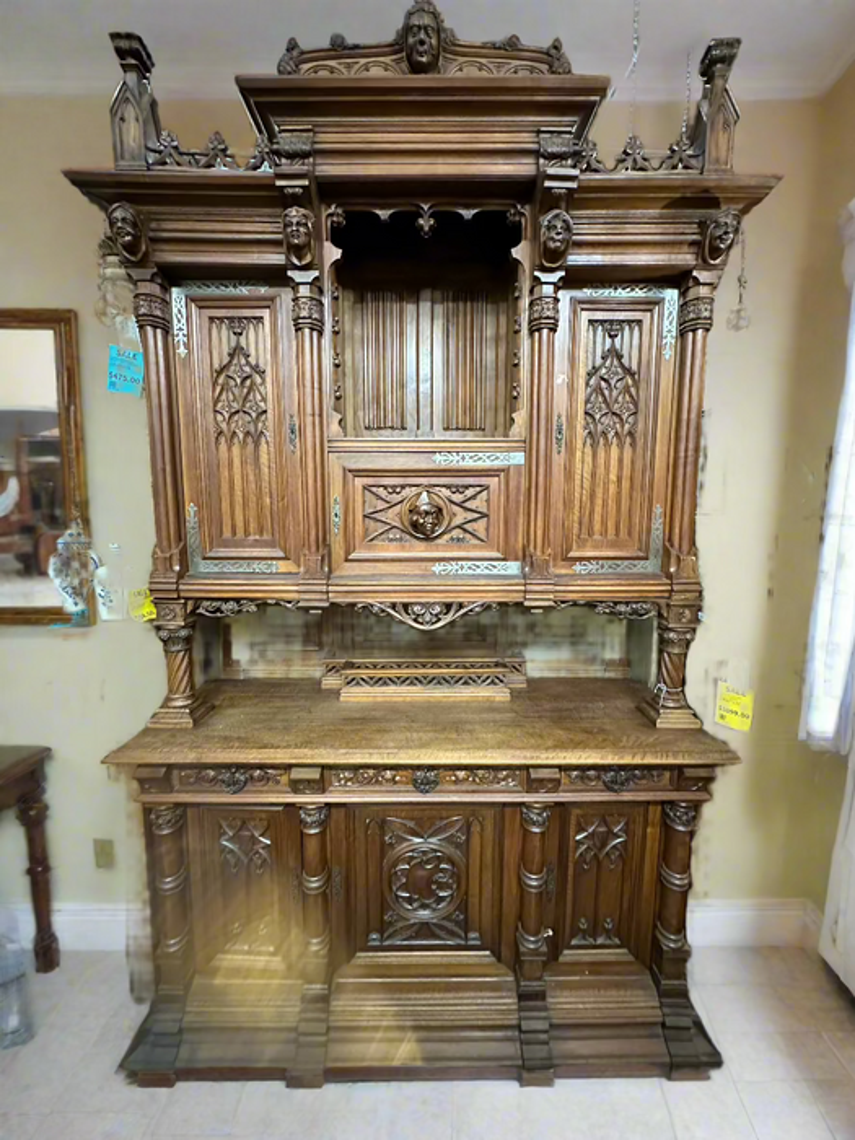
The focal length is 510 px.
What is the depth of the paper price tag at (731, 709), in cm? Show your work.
Opposite edges: (726, 682), (727, 728)
Real size: about 14.6 cm
Size in pixels = sqrt((727 - 726)^2 + (728 - 682)^2) = 46 px
Distance from the camera = focal length * real size / size in pixels = 510 * 14.6 / 46 = 161.9 cm
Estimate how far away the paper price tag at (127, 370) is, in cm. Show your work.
Opposite edges: (122, 346), (122, 394)
Real size: about 15.0 cm
Size in pixels = 394 - 346 = 48 px
Distance from the camera = focal length * real size / size in pixels = 510 * 15.0 / 48 = 159.4 cm
